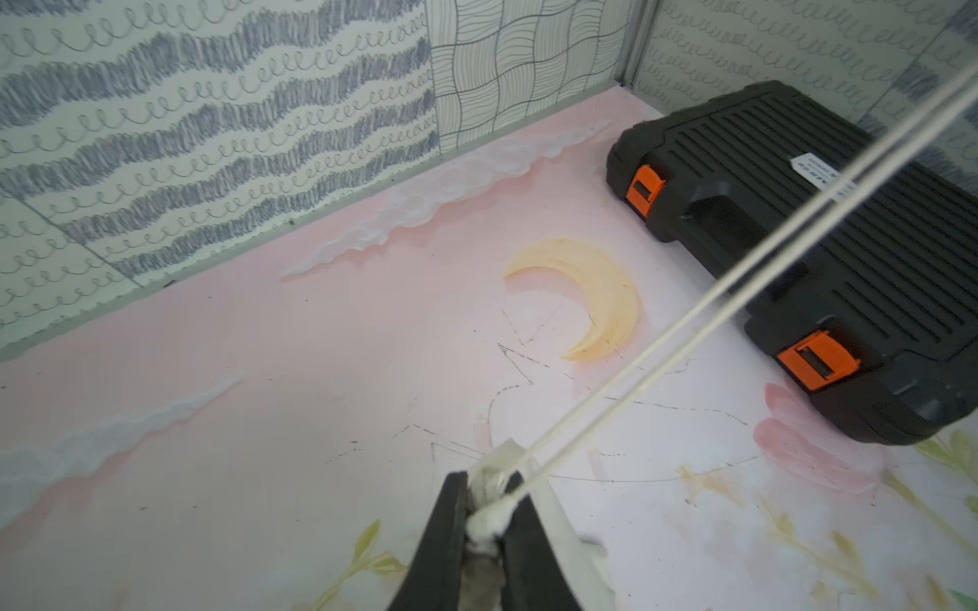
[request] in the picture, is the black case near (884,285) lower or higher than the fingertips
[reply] higher
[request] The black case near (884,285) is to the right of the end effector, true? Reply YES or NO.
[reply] YES
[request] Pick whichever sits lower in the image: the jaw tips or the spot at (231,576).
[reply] the spot at (231,576)
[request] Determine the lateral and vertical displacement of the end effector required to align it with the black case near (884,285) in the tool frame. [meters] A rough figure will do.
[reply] 0.35 right; 0.04 down
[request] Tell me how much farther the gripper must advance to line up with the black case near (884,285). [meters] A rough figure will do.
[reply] 0.21
